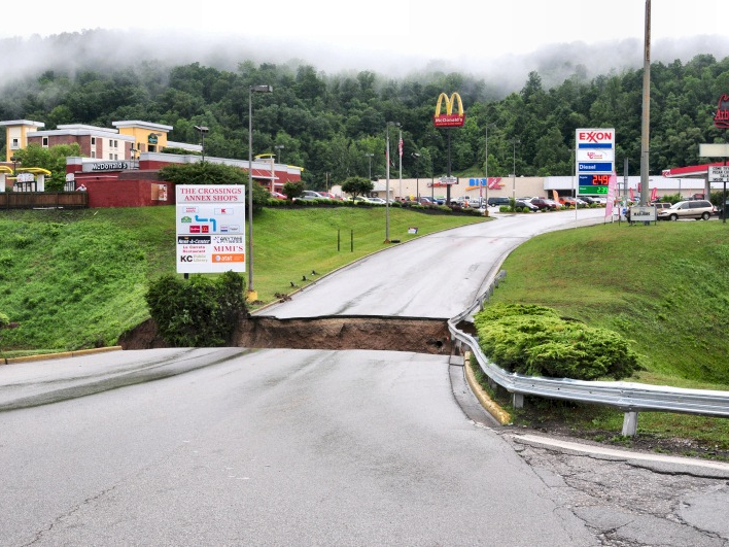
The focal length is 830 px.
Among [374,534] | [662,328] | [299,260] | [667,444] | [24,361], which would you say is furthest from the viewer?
[299,260]

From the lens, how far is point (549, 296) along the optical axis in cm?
3192

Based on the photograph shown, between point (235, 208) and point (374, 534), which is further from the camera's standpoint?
point (235, 208)

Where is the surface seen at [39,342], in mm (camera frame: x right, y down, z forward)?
(-14485, 3076, 36889)

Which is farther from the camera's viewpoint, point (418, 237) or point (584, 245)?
point (418, 237)

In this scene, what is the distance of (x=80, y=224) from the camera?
5556 cm

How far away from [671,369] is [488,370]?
487 inches

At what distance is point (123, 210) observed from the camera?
58.3 meters

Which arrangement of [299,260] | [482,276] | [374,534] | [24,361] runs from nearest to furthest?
[374,534]
[24,361]
[482,276]
[299,260]

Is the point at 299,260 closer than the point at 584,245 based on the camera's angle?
No

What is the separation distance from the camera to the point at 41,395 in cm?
1571

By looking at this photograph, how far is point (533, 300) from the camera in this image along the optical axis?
30.8 metres

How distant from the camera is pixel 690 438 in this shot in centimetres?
1095

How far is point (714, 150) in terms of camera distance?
6079 centimetres

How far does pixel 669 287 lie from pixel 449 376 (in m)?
18.8

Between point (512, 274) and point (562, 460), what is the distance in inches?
1180

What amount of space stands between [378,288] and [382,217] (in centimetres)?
3418

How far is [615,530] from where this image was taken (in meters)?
7.39

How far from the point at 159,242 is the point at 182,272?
65.5ft

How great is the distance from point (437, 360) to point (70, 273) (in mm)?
29504

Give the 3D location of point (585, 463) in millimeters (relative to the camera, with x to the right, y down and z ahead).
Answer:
(2638, 2263, 9949)

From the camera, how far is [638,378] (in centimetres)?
1696

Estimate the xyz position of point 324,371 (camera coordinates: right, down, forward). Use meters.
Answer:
(-0.96, 2.36, 20.01)
